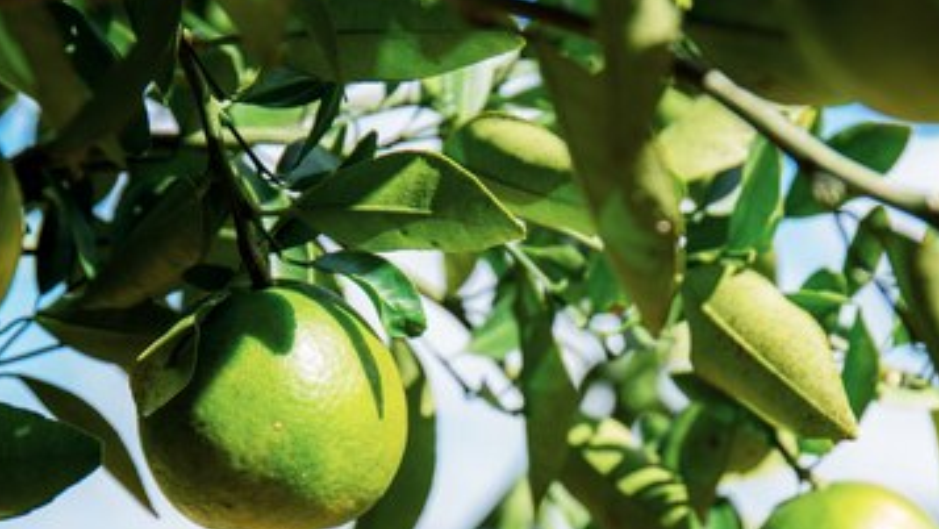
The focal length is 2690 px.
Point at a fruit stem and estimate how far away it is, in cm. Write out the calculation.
Pixel: (227, 175)
Edges: (182, 38), (266, 288)
Span in pixels = sqrt((266 - 182)^2 + (288 - 38)^2) = 264 px
True span ≈ 6.7 cm
Depth = focal length * true span / span in pixels = 2690 * 6.7 / 264 = 68.3 cm
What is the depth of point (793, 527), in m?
0.82
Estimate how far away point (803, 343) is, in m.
0.67
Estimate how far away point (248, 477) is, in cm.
67.4
